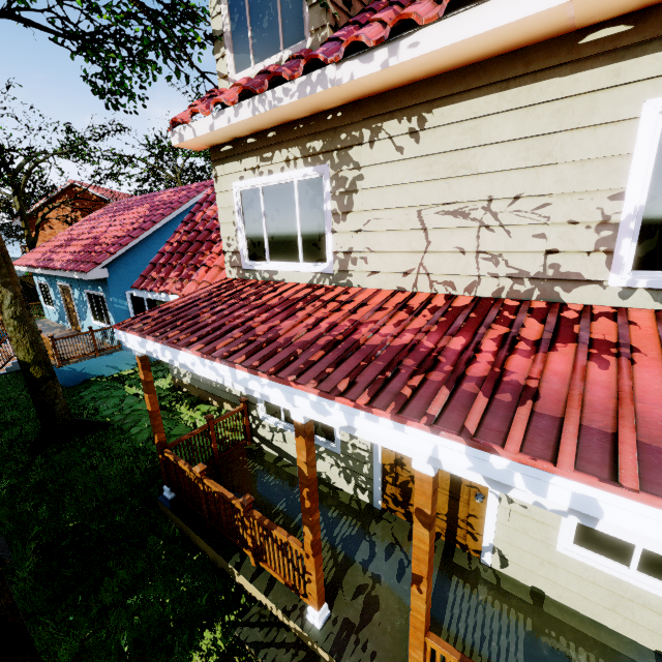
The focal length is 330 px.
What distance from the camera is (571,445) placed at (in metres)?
1.72

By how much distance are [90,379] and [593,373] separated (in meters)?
13.9

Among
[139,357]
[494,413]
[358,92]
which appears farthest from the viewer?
[139,357]

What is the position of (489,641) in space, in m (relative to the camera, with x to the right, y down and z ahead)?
(1.69, 3.32, 3.53)

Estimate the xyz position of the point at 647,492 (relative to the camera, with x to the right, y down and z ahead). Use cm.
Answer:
(138, 71, 145)

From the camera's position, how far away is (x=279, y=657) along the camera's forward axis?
144 inches

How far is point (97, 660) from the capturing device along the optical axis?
382 cm

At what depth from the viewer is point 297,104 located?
3893 millimetres

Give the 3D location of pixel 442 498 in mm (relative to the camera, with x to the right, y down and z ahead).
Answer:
(1530, 2299, 4555)

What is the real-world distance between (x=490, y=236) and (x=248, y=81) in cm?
352

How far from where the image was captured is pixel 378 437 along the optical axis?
2.35 m

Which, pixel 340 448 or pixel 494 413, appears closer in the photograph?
pixel 494 413

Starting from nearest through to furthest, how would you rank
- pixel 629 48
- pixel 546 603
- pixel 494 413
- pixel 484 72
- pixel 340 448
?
pixel 494 413, pixel 629 48, pixel 484 72, pixel 546 603, pixel 340 448

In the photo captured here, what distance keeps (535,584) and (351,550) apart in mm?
2274

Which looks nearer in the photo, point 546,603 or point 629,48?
point 629,48

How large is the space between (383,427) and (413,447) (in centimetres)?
23

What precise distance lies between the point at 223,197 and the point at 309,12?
2.78 m

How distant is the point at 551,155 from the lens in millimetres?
2900

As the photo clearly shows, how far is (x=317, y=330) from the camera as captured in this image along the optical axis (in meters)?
3.51

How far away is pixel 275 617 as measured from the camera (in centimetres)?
403

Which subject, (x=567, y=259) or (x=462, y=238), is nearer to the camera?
(x=567, y=259)

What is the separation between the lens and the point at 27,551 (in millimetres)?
5242

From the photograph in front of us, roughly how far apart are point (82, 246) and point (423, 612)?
16.4m
